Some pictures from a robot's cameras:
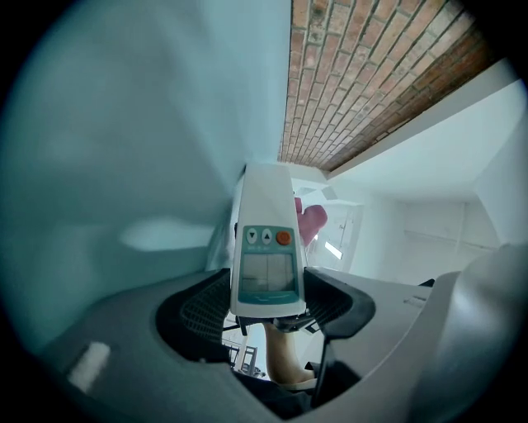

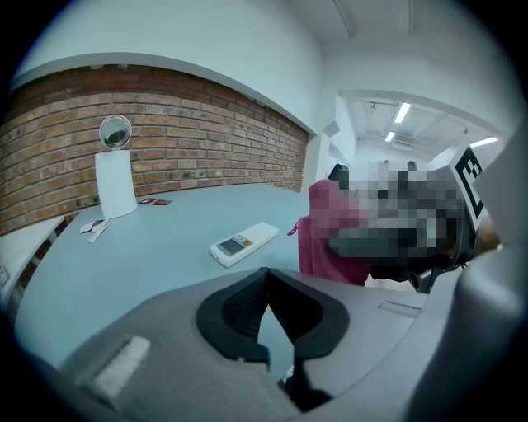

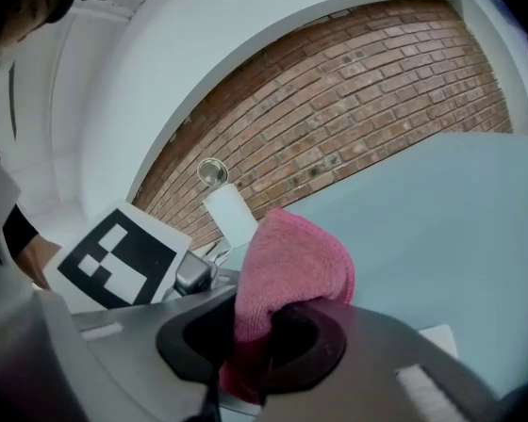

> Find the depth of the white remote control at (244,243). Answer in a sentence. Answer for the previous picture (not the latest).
The white remote control at (244,243) sits 0.24 m from the camera.
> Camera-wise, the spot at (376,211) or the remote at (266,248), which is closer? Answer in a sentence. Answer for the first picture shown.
From the camera's viewpoint, the closer of the spot at (376,211) and the remote at (266,248) is the remote at (266,248).
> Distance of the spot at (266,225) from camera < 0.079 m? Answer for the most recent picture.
No.
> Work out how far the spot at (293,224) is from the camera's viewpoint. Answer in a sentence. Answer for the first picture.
Relative to the camera, the spot at (293,224) sits at a depth of 0.10 m.
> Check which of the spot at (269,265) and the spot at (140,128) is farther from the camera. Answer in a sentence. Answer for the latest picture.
Of the spot at (269,265) and the spot at (140,128), the more distant from the viewpoint is the spot at (140,128).
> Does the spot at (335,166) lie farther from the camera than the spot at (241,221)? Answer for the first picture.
Yes.
